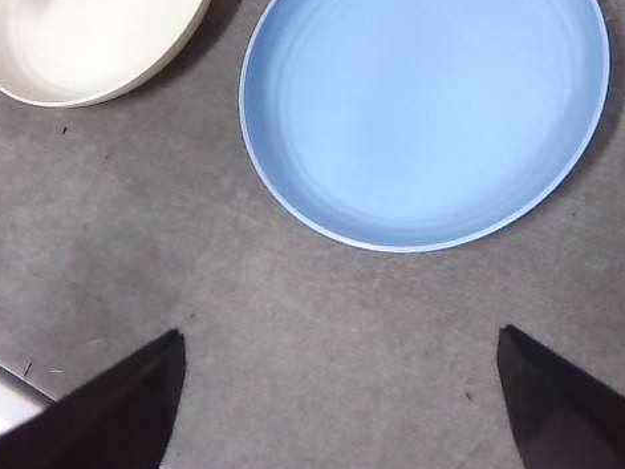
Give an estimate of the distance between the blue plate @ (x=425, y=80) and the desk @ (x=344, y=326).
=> Roughly 14.7cm in a straight line.
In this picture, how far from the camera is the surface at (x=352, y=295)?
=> 33.0cm from the camera.
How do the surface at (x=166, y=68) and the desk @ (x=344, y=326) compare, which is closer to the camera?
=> I'd say the desk @ (x=344, y=326).
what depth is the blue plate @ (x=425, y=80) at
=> It's roughly 33.8cm from the lens.
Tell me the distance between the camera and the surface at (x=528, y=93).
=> Approximately 31.6cm.
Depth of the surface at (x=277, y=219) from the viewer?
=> Roughly 35.5cm from the viewpoint.
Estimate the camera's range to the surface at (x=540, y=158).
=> Close to 30.2cm.
